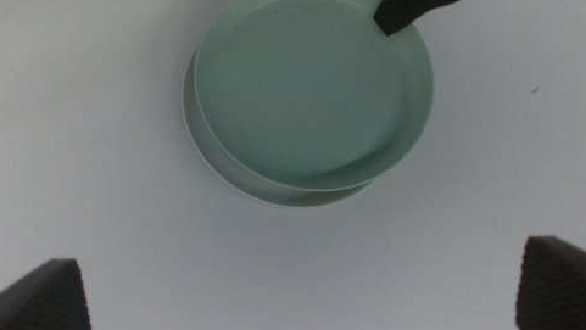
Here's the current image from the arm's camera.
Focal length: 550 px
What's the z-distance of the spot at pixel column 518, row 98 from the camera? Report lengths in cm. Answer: 53.0
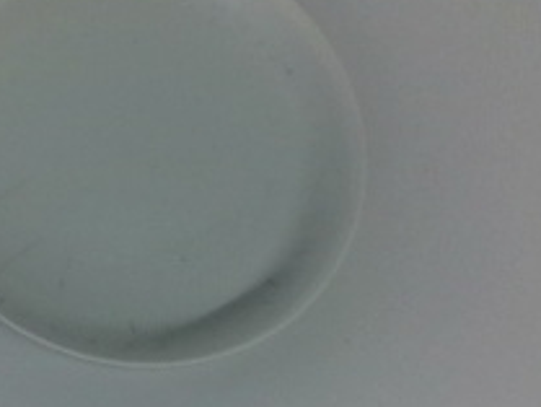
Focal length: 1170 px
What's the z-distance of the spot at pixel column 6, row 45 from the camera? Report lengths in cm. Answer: 47.7
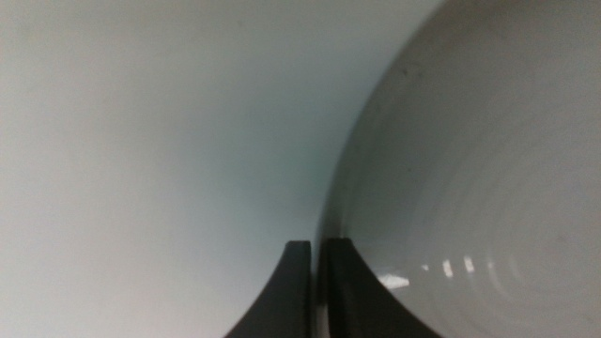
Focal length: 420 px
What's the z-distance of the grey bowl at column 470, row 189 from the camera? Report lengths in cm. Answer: 13.3
